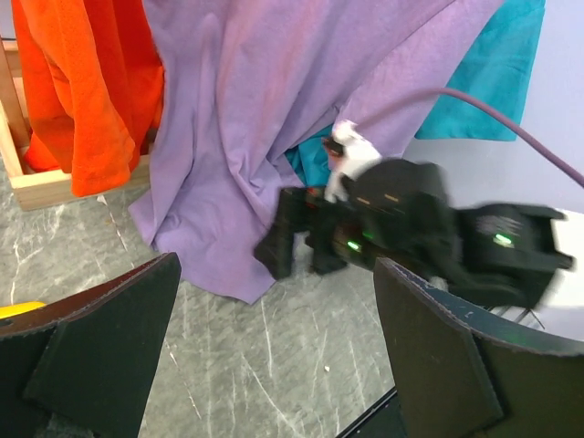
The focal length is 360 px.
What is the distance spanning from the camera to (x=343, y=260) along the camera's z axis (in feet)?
1.228

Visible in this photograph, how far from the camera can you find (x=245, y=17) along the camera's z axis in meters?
0.439

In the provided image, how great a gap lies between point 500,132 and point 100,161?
0.423 meters

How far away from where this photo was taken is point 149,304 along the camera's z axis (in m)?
0.118

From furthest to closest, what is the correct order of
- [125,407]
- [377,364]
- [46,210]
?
[377,364] → [46,210] → [125,407]

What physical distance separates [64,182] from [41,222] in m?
0.059

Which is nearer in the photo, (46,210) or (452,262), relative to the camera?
(452,262)

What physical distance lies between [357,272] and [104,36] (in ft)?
1.516

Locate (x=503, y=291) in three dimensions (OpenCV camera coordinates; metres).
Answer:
(0.158, 0.052, 0.263)

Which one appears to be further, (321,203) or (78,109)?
(321,203)

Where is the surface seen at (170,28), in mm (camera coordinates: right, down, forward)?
(-162, -259, 476)

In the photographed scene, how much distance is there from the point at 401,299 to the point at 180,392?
37.5 centimetres

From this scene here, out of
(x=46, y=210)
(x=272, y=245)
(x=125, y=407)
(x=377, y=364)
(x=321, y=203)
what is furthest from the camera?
(x=377, y=364)

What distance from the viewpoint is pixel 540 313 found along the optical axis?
2.283ft

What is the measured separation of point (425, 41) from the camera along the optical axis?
37.0 cm

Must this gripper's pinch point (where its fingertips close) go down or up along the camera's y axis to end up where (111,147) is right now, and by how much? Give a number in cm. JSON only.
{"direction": "up", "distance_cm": 5.7}

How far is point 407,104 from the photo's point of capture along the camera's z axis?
39.7 cm

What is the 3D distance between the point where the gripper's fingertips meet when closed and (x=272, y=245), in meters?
0.248

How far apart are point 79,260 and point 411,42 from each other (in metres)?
0.459

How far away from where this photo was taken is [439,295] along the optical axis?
101mm

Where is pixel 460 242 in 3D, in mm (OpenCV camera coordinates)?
(142, 17, 297)

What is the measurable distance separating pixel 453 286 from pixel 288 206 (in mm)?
165

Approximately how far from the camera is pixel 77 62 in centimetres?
16.4

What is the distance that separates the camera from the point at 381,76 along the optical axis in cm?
40.8

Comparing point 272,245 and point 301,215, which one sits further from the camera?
point 272,245

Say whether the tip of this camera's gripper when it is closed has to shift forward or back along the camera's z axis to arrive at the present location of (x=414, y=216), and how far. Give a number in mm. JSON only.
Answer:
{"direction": "forward", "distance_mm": 119}

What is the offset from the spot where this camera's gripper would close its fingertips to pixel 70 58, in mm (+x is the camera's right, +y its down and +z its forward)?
(-96, -93, 15)
